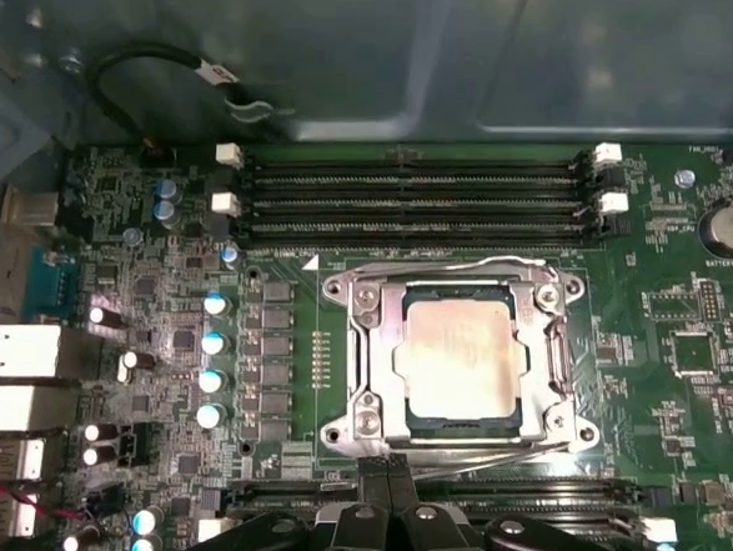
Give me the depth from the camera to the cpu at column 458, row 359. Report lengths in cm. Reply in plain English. The cpu at column 458, row 359 sits about 18.1 centimeters away.
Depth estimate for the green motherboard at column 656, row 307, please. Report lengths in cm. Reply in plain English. Roughly 19.6 centimeters.
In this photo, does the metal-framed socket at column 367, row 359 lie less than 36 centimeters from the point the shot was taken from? yes
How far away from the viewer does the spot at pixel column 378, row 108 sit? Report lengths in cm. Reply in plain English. I'd estimate 19.5 centimeters.
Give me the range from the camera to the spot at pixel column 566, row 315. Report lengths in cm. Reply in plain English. About 19.4 centimeters.
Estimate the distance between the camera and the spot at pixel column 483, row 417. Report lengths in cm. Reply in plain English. Somewhere near 17.7 centimeters.
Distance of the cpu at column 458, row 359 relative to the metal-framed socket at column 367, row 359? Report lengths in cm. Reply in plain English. approx 3.3 centimeters
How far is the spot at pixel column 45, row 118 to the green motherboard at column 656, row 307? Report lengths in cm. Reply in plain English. About 22.8 centimeters.
